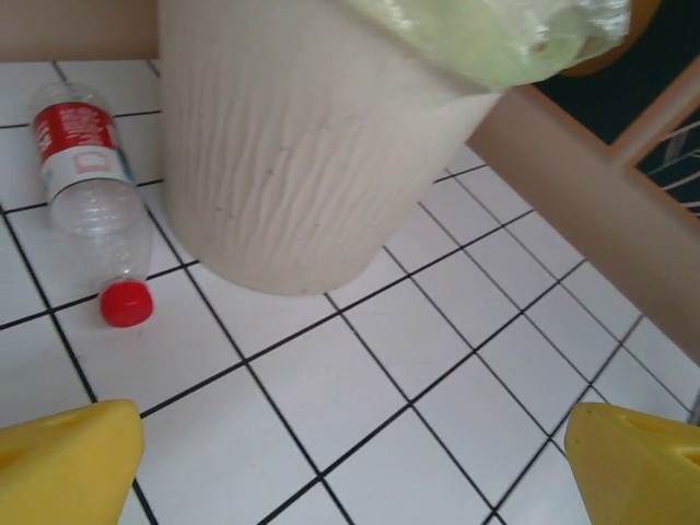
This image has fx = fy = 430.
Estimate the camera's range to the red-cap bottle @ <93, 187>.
~31.1cm
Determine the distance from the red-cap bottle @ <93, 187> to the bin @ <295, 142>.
~16.8cm
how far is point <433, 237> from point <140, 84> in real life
~37.9cm
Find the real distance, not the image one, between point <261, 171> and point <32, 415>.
~20.5cm
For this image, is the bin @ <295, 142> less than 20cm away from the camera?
no
